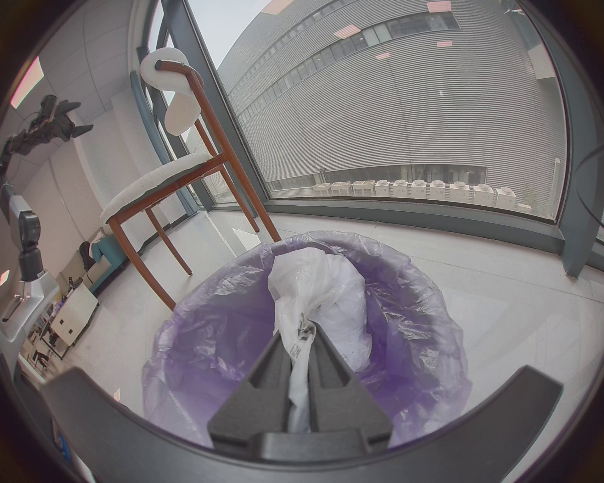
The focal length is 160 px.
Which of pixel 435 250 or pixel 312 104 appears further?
pixel 312 104

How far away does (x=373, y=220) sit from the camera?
1.760 ft

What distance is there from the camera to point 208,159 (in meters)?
0.399

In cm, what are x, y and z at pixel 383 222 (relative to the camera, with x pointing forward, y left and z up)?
(51.1, -27.7, 6.8)

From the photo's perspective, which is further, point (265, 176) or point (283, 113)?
point (265, 176)

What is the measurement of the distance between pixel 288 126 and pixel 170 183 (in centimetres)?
55.5

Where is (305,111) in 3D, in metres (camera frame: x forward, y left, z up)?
(0.554, -0.019, 0.537)

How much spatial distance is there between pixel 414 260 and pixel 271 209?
2.708 feet

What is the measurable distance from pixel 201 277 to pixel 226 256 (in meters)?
0.153

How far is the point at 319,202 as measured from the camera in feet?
2.409

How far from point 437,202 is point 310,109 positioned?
0.578 meters

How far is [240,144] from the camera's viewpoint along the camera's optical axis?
0.855 meters

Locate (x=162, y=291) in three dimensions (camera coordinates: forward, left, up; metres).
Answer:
(0.286, 0.306, -0.107)

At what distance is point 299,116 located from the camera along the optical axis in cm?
58.5

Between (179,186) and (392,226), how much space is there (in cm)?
69.2

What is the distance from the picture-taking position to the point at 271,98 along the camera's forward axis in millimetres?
594

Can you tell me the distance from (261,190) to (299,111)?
570 millimetres

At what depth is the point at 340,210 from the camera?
617mm

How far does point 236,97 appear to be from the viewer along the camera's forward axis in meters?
0.687

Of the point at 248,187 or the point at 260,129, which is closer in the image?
the point at 248,187

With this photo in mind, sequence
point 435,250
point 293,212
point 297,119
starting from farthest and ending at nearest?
point 293,212 > point 297,119 > point 435,250

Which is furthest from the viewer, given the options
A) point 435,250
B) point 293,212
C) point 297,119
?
point 293,212

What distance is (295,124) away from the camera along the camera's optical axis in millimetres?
625
